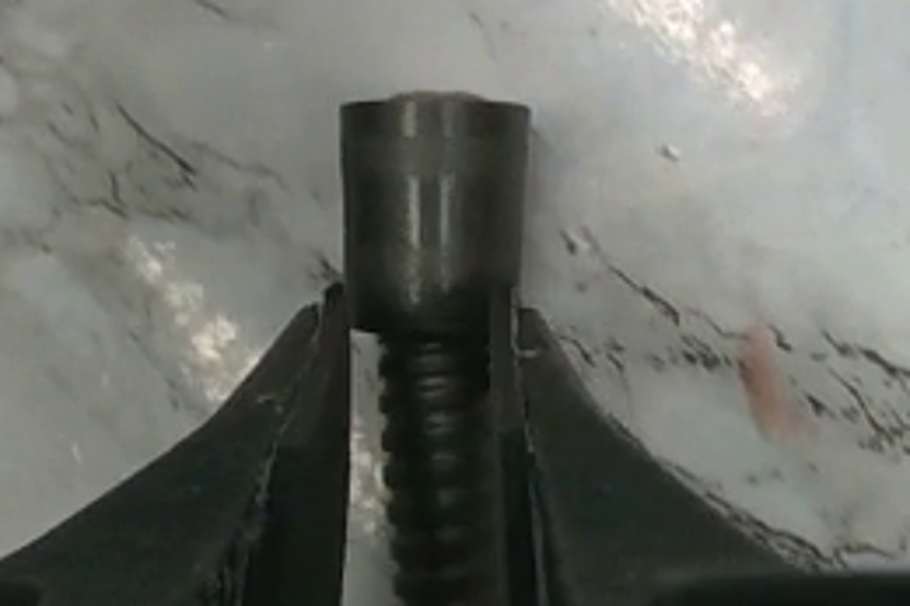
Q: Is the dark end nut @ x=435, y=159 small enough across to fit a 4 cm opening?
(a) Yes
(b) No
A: a
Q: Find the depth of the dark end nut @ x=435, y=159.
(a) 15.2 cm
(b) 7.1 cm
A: a
